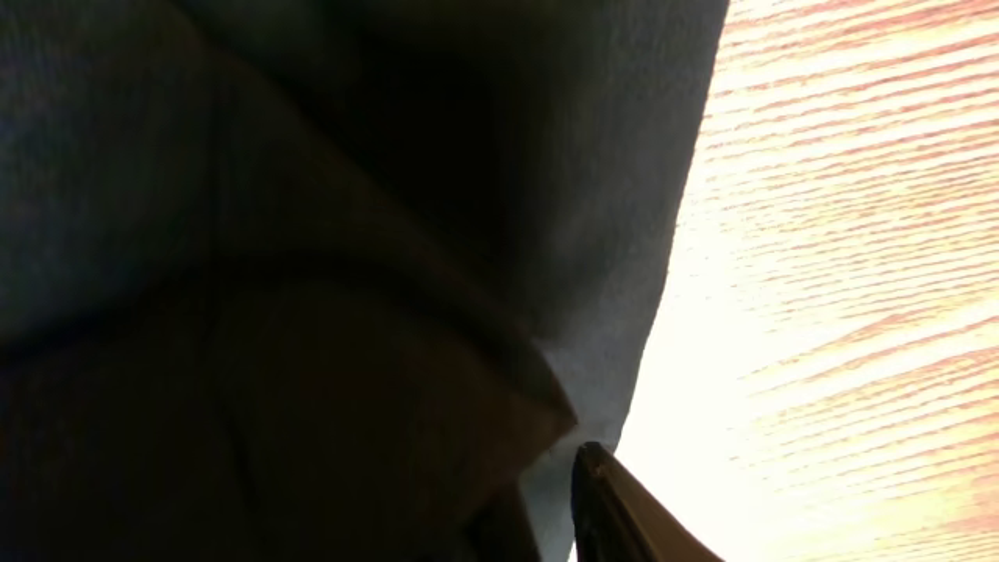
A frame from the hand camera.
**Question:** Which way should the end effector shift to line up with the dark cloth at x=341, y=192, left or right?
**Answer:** Left

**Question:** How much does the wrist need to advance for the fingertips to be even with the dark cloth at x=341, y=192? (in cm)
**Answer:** Approximately 4.2 centimeters

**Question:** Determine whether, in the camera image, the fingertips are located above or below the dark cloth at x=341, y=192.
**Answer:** Below

